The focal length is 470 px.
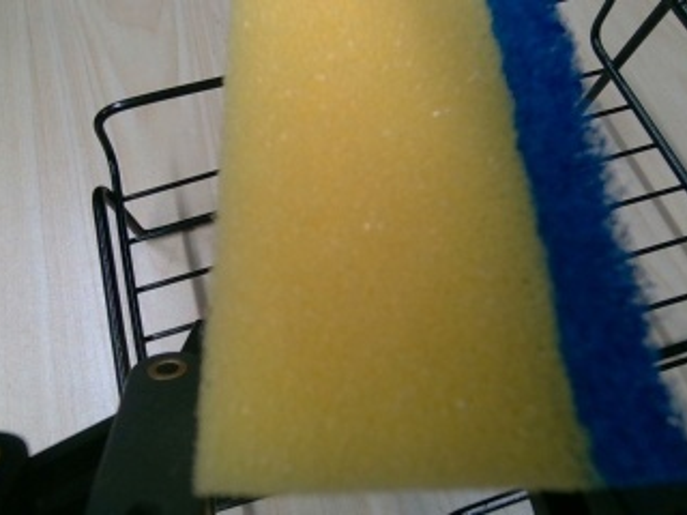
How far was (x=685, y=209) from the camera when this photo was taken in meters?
0.207

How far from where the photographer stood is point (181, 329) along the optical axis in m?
0.177

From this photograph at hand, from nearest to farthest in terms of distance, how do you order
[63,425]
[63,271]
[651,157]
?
[63,425] < [63,271] < [651,157]

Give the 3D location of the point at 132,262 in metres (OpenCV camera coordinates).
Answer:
(-0.086, 0.002, 0.183)

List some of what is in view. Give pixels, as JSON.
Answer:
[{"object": "sponge", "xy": [366, 247]}]

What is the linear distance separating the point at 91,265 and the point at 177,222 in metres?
0.039

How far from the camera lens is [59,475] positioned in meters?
0.064

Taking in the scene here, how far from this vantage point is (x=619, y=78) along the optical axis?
185 millimetres

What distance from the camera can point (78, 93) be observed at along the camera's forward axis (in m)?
0.215

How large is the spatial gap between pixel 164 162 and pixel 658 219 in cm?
21.3

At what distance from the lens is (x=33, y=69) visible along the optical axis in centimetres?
21.9

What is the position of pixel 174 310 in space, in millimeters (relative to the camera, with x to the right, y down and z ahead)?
(-67, 21, 180)

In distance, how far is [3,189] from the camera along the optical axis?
196 mm

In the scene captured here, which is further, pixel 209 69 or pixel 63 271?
pixel 209 69

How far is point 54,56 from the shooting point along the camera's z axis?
223 mm

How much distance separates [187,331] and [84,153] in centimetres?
9.9

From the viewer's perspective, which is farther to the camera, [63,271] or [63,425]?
[63,271]

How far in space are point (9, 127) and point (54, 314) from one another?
9.9 cm
